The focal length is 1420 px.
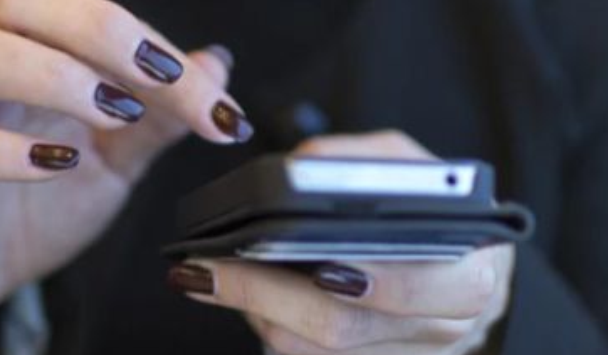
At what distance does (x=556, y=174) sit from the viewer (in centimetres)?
69

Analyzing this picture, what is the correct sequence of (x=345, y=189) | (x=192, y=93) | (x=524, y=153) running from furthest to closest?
(x=524, y=153), (x=192, y=93), (x=345, y=189)

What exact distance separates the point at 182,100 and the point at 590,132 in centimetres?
31

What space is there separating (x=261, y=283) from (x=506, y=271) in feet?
0.45

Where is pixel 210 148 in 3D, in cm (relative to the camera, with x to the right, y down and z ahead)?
(-4, -1, 65)

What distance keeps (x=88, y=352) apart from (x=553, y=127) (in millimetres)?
242

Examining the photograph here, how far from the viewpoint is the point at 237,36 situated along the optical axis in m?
0.68

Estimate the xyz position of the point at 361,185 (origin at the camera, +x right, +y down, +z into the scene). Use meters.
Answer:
(0.02, 0.00, 0.39)

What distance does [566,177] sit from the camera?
0.72m

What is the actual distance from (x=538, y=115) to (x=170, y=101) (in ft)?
0.87

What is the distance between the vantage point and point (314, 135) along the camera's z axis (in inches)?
25.3

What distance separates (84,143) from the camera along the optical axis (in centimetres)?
54

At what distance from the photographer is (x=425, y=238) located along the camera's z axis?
1.35ft

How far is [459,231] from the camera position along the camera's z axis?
410 millimetres

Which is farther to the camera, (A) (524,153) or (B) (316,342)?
(A) (524,153)

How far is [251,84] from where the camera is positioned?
67 centimetres

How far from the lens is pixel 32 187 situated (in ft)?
1.81

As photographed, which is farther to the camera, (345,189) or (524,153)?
(524,153)

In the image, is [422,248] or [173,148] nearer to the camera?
[422,248]

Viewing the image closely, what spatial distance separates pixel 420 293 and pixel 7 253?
18 cm

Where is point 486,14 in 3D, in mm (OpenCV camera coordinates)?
(86, -77, 686)

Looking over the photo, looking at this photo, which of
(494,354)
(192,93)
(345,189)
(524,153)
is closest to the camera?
(345,189)

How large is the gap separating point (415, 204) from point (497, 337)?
19 cm
